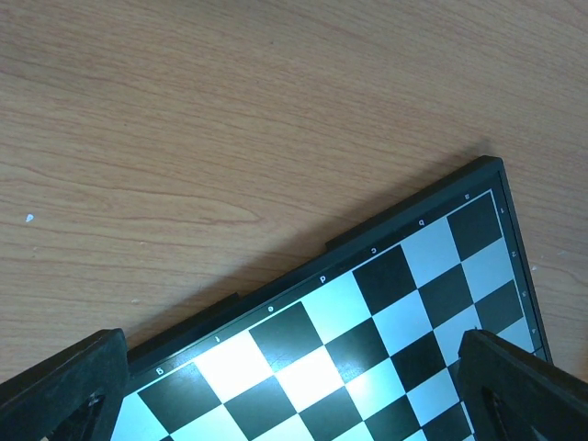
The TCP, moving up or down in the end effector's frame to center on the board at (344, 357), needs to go 0.084 m down.
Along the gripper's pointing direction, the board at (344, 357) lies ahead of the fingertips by 0.081 m.
